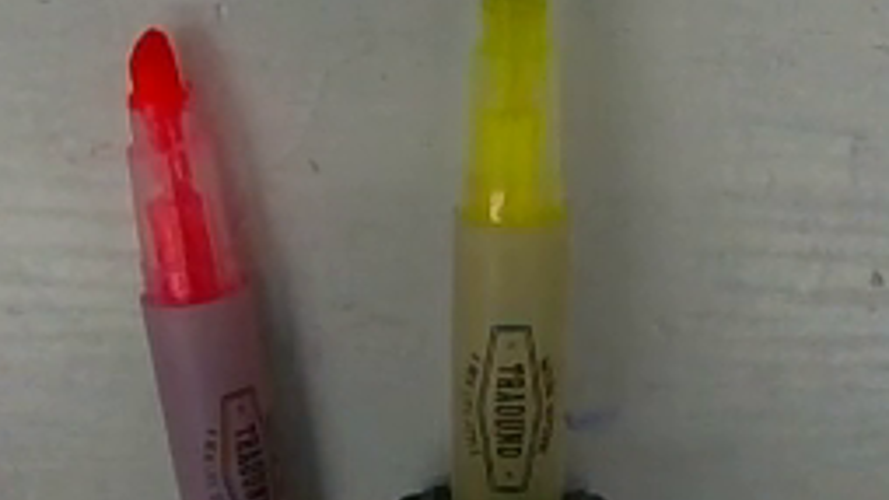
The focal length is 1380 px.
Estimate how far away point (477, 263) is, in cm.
12.7
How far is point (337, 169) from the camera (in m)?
0.139
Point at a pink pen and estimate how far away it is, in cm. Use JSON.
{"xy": [204, 344], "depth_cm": 13.7}
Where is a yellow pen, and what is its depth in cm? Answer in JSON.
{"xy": [509, 281], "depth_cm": 12.6}
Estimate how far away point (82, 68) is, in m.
0.137
